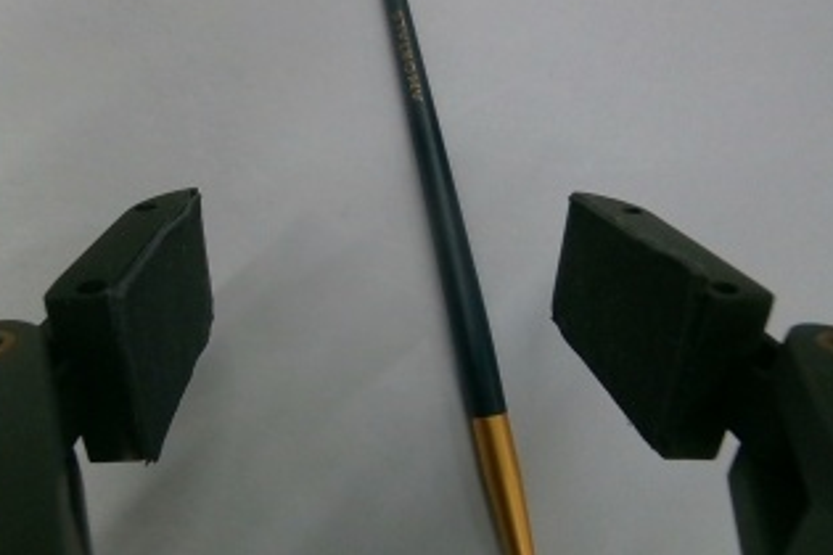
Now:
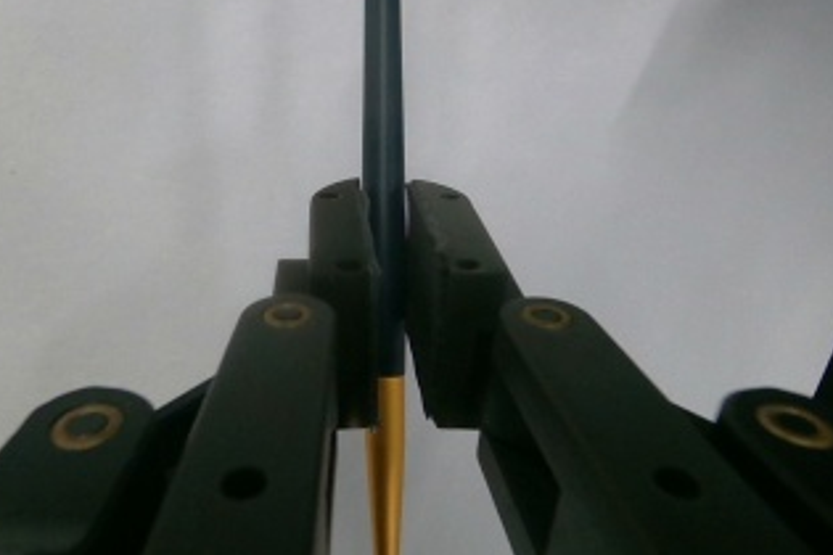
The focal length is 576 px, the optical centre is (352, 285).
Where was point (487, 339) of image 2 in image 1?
on the gripper
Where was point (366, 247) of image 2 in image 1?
on the gripper
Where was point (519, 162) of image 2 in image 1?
[807, 16]
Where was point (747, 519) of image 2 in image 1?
on the gripper
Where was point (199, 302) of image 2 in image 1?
[454, 31]
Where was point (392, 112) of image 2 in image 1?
moved
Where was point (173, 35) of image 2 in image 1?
out of view
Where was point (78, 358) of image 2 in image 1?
[320, 39]
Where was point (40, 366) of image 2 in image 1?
[282, 34]
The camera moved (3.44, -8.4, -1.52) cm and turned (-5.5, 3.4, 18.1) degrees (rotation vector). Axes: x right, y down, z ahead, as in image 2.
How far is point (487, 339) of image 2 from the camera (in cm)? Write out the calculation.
Match in image 1: it moves with the camera, so can't triangulate
Estimated depth ≈ 8.6 cm
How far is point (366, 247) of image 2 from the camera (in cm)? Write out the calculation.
Match in image 1: it moves with the camera, so can't triangulate
Estimated depth ≈ 9.1 cm
